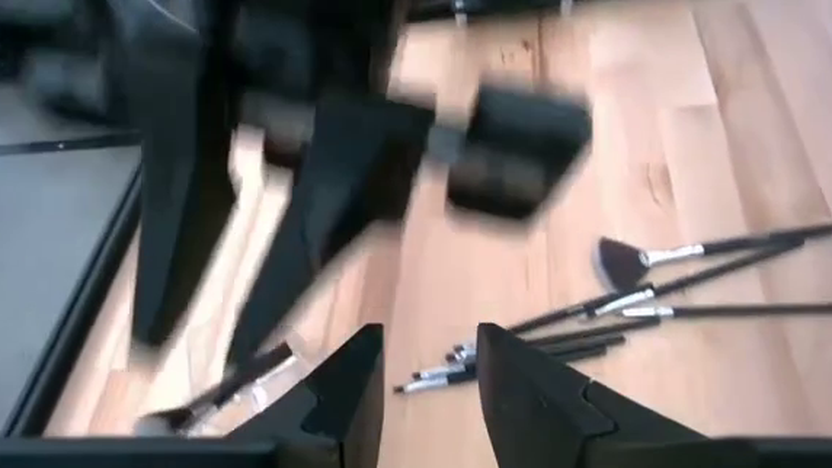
Suppose the image is rotated so its left edge becomes the top edge. Would the long dark handle at 758,240 be below or above the slim dark makeup brush at 623,262?

Below.

If the slim dark makeup brush at 623,262 tows the long dark handle at 758,240 behind it, which way is the pair heading in the image, right or left?

Left.

